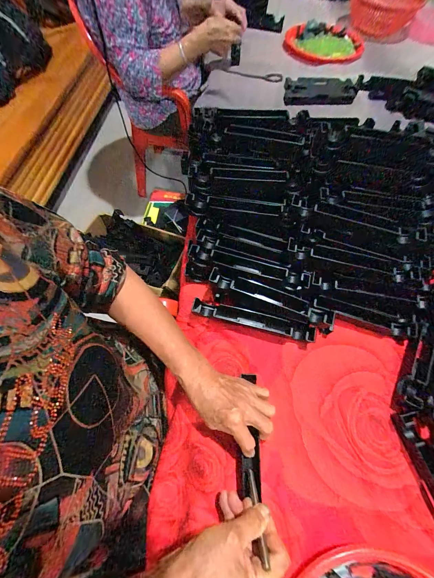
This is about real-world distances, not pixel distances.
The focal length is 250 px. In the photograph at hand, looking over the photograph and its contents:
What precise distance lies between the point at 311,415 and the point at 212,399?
156mm

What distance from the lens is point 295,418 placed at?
361mm

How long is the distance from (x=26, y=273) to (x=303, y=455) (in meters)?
0.392

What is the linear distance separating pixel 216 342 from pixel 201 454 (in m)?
0.158

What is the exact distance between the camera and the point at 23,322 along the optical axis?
183 mm

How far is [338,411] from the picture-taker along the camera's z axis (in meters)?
0.365

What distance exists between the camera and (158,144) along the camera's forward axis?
1046mm

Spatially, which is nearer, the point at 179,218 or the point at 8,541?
the point at 8,541

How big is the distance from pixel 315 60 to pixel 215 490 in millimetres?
1174

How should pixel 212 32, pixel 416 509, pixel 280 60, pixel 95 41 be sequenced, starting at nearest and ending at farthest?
1. pixel 416 509
2. pixel 212 32
3. pixel 95 41
4. pixel 280 60

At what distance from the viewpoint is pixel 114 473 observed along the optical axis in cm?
27.5

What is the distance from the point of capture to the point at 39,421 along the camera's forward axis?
0.178m

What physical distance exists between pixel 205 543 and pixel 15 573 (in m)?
0.159

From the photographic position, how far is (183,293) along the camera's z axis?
425 millimetres

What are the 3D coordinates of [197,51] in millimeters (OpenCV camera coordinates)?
(-58, -704, 735)

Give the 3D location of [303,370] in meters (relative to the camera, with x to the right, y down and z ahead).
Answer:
(0.135, 0.126, 0.386)

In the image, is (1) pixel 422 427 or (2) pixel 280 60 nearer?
(1) pixel 422 427

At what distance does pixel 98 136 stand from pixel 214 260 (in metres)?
1.302

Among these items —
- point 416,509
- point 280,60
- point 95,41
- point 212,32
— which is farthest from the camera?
point 280,60

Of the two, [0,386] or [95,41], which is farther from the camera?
[95,41]

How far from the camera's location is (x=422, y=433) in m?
0.334

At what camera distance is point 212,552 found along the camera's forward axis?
236 mm

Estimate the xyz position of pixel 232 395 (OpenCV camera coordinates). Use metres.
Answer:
(0.020, 0.138, 0.321)
